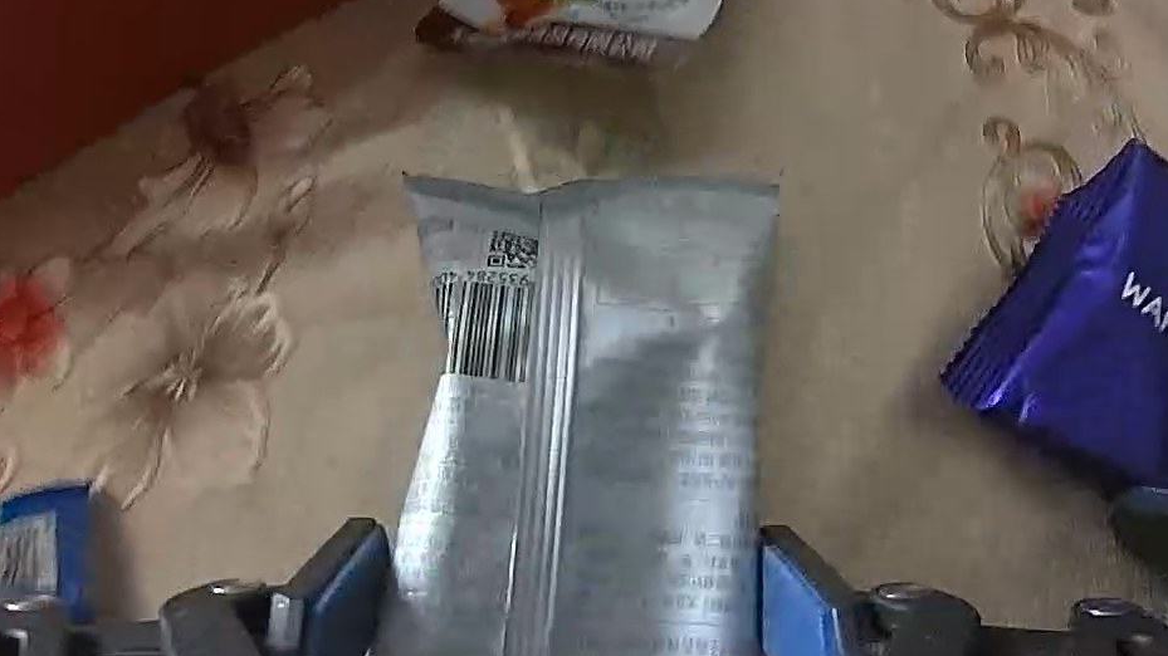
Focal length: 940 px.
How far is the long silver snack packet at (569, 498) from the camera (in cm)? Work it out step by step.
Real size ≈ 5.4 cm
Edge pixels: (406, 490), (754, 509)
Size in the image = √((754 - 406)² + (509 - 490)²) = 349 px
Distance = focal length · real size / size in the image = 940 · 5.4 / 349 = 14.5 cm
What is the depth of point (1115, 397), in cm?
14.6
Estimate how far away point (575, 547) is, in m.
0.138
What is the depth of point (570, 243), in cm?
15.7
